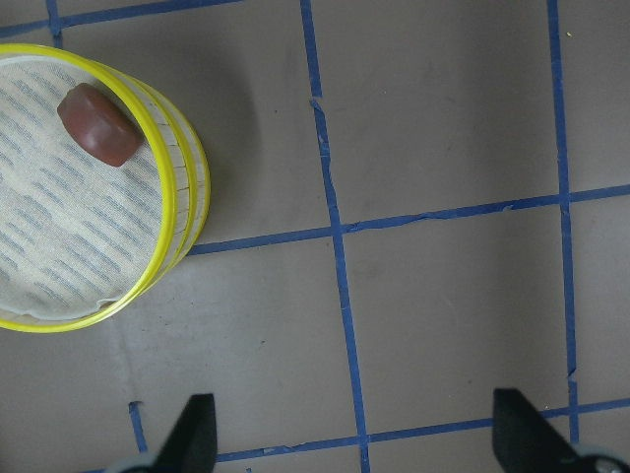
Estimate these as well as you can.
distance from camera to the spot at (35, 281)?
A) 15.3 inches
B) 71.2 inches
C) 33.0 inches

A) 15.3 inches

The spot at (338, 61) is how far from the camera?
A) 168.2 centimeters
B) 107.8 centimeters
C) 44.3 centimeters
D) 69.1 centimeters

C) 44.3 centimeters

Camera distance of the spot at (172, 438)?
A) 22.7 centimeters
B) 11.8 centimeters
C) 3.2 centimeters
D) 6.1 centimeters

B) 11.8 centimeters

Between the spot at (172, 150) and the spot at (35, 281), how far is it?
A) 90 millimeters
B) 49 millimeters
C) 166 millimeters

C) 166 millimeters

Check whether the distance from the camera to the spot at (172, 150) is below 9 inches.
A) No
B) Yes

A) No

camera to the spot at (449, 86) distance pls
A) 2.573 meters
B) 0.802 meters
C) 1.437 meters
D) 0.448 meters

D) 0.448 meters

